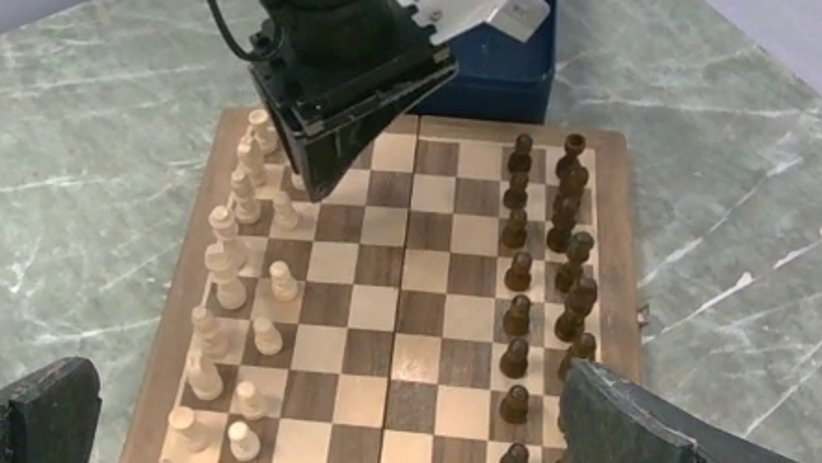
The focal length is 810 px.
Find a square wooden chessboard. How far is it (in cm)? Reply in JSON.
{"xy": [380, 428], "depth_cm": 45.0}
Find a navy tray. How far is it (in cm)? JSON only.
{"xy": [499, 90], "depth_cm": 55.9}
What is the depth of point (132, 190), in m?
0.58
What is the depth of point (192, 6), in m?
0.69
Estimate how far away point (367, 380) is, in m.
0.47
